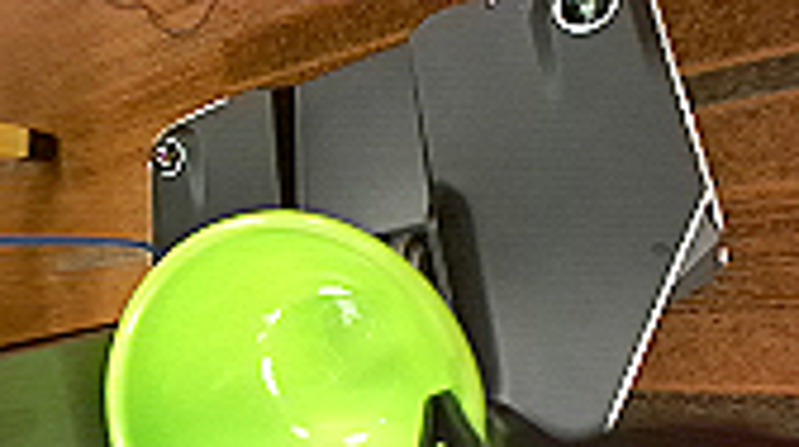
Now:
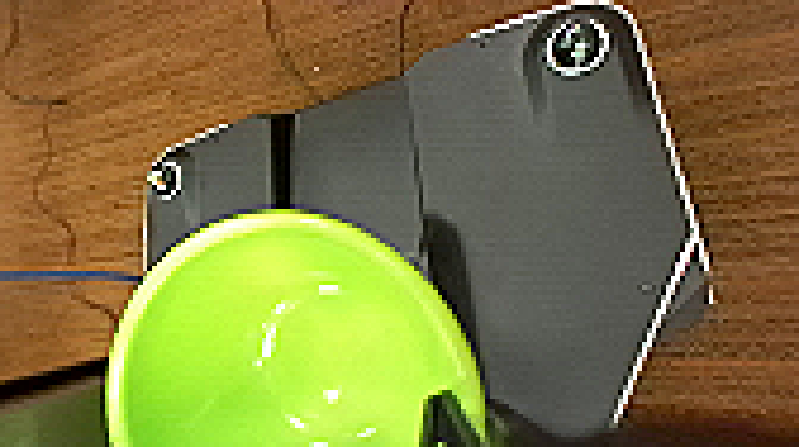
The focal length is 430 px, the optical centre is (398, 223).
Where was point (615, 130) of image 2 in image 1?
[626, 89]
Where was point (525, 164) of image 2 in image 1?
[533, 126]
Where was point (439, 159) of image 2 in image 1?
[445, 125]
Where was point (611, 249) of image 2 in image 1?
[622, 210]
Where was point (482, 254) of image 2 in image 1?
[491, 219]
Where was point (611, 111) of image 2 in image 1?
[621, 69]
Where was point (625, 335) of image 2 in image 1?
[637, 295]
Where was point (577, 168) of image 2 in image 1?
[587, 129]
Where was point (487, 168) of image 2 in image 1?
[494, 133]
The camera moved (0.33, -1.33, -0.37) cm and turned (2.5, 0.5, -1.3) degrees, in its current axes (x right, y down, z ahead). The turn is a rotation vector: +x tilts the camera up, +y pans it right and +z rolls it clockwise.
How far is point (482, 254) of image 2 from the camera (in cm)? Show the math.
Same point in image 1: (491, 219)
Lens distortion: small
Corrected for the turn = (491, 219) rotated by (-2.5, -0.5, 1.3) degrees = (487, 240)
Shift in y = 240 - 254 = -14 px
Pixels from centre = 240 - 223 = 17 px
Depth = (focal length * move down - pixels from centre * move ahead) / shift = (430 * (-1.33) - 17 * (-0.37)) / (-14) = (-571.9 - (-6.29)) / (-14) = -565.61 / (-14) = 40.4 cm
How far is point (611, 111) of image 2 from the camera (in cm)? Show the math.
Same point in image 1: (621, 69)
Lens distortion: small
Corrected for the turn = (621, 69) rotated by (-2.5, -0.5, 1.3) degrees = (616, 95)
Shift in y = 95 - 111 = -16 px
Pixels from centre = 95 - 223 = -128 px
Depth = (focal length * move down - pixels from centre * move ahead) / shift = (430 * (-1.33) - (-128) * (-0.37)) / (-16) = (-571.9 - 47.36) / (-16) = -619.26 / (-16) = 38.7 cm
